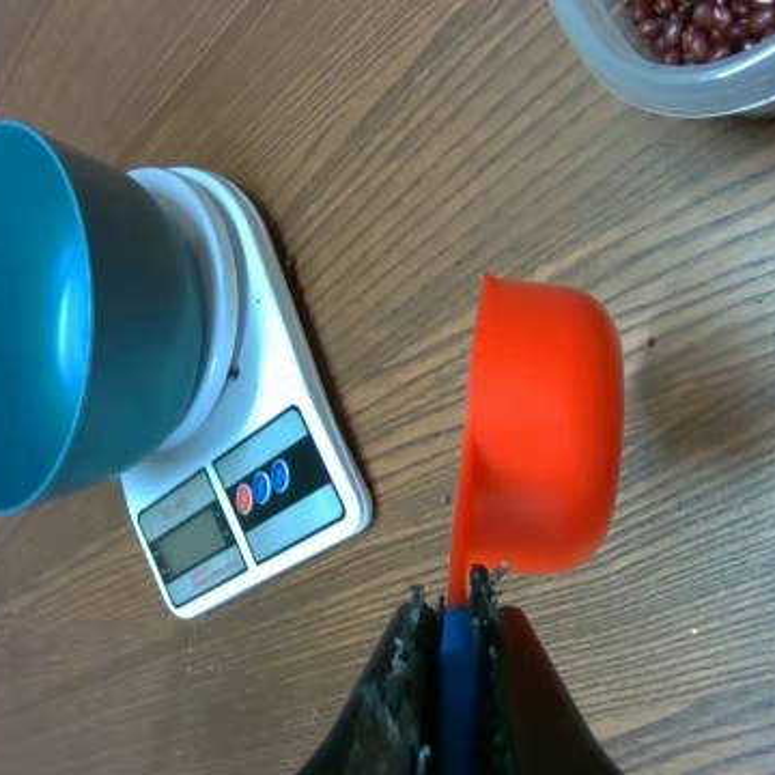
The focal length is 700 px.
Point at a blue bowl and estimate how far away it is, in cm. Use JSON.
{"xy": [59, 302], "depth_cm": 36.9}
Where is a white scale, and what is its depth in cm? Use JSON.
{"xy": [250, 496], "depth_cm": 33.1}
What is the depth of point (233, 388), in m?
0.330
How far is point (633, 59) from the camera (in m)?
0.173
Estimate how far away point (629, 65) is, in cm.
17.3
